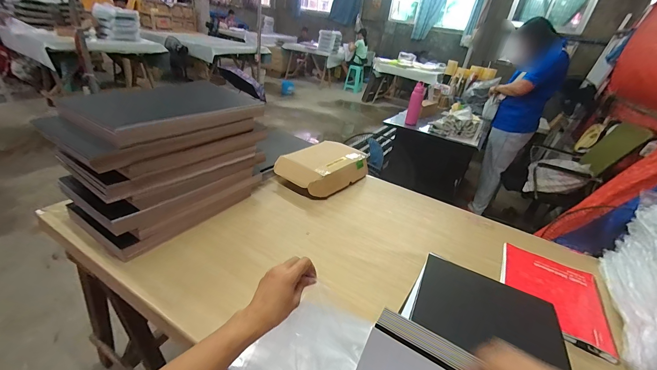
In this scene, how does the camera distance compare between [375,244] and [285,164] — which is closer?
[375,244]

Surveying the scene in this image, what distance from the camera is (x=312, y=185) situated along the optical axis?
970 millimetres

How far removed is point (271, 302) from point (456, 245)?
0.621 metres

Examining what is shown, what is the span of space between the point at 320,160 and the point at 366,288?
22.37 inches

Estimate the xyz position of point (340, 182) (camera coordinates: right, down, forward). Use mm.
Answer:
(44, -7, 1024)

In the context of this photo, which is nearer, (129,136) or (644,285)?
(129,136)

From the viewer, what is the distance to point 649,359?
518mm

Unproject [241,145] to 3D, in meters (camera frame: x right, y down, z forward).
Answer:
(-0.250, -0.112, 0.826)

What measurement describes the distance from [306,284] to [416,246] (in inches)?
17.21

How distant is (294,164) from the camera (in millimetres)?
1068

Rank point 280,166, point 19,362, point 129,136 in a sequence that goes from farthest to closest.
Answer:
point 19,362
point 280,166
point 129,136

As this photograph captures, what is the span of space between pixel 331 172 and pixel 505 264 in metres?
0.585

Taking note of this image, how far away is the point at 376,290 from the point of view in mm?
684

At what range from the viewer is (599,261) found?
34.37 inches

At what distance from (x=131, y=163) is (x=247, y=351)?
42.5 centimetres

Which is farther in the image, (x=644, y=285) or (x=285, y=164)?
(x=285, y=164)

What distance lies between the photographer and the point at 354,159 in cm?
113.5

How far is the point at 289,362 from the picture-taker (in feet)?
1.496

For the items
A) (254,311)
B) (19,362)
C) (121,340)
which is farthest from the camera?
(19,362)

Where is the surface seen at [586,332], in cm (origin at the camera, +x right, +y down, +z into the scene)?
(56.0, 32.0, 62.6)

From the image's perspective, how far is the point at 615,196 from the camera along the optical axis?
51.84 inches

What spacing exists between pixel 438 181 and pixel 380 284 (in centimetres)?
211.3

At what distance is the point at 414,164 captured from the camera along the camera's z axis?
263.7 cm
